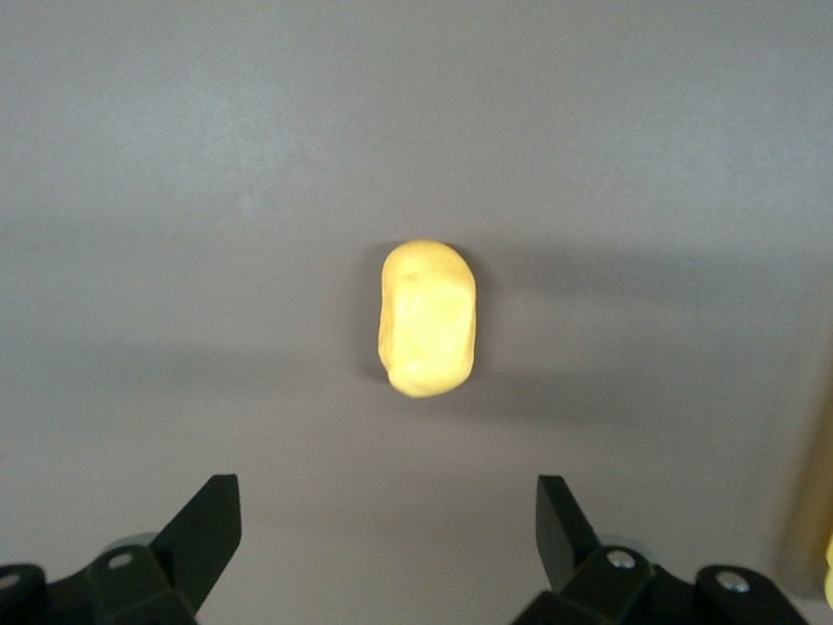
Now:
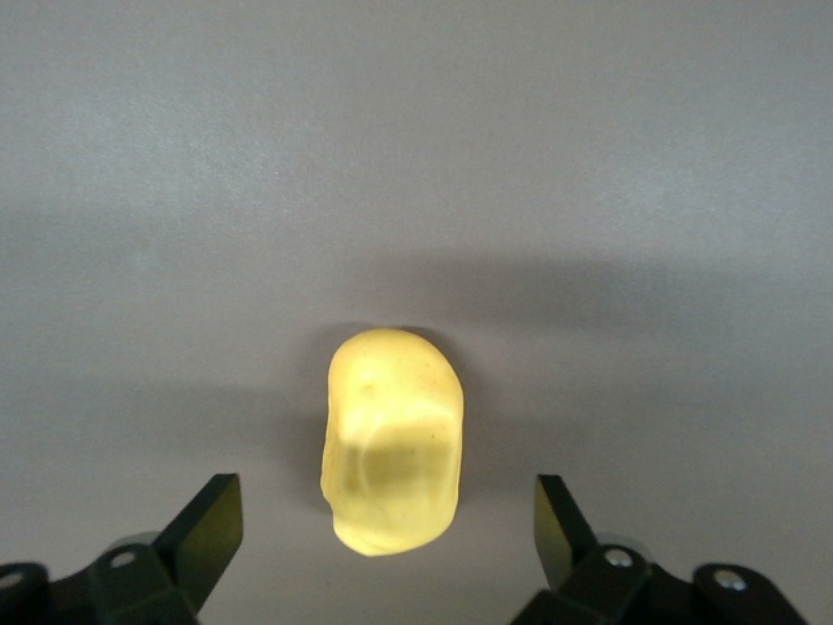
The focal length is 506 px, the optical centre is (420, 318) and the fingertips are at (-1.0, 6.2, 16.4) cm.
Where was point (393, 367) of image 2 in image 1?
[427, 261]
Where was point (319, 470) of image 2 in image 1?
[376, 343]
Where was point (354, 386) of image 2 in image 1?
[401, 275]
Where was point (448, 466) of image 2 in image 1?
[466, 332]
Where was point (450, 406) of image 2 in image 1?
[466, 288]
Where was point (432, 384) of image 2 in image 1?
[454, 273]
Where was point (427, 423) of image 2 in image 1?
[451, 299]
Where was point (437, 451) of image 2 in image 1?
[459, 320]
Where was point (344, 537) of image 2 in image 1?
[395, 380]
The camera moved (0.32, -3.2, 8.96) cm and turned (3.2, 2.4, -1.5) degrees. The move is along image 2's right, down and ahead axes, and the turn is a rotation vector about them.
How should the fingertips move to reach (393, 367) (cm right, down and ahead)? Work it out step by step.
In image 1: (427, 261)
Lens distortion: small
Corrected for the turn = (427, 261) rotated by (-3.2, -2.4, 1.5) degrees = (407, 289)
Parallax in y = 289 - 367 = -78 px
Pixels from centre = 289 - 318 = -29 px
Depth = (focal length * move down - pixels from centre * move ahead) / parallax = (506 * (-3.2) - (-29) * 8.96) / (-78) = (-1619.2 - (-259.84)) / (-78) = -1359.36 / (-78) = 17.4 cm
Right of the camera = (x - centre x) * depth / focal length = (393 - 420) * 17.4 / 506 = -0.9 cm
Down from the camera = (y - centre y) * depth / focal length = (367 - 318) * 17.4 / 506 = 1.7 cm
Offset = (right, down, depth) - fingertips = (-0.9, 1.7, 17.4) - (-1.0, 6.2, 16.4) = (0.1, -4.5, 1.0) cm
Would closing now pinch that exact spot? no
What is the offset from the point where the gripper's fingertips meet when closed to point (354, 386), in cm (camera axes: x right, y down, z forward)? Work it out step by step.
In image 1: (401, 275)
Lens distortion: small
Corrected for the turn = (401, 275) rotated by (-3.2, -2.4, 1.5) degrees = (381, 303)
Parallax in y = 303 - 386 = -83 px
Pixels from centre = 303 - 318 = -15 px
Depth = (focal length * move down - pixels from centre * move ahead) / parallax = (506 * (-3.2) - (-15) * 8.96) / (-83) = (-1619.2 - (-134.4)) / (-83) = -1484.8 / (-83) = 17.9 cm
Right of the camera = (x - centre x) * depth / focal length = (354 - 420) * 17.9 / 506 = -2.3 cm
Down from the camera = (y - centre y) * depth / focal length = (386 - 318) * 17.9 / 506 = 2.4 cm
Offset = (right, down, depth) - fingertips = (-2.3, 2.4, 17.9) - (-1.0, 6.2, 16.4) = (-1.3, -3.8, 1.5) cm
Would closing now pinch that exact spot? no
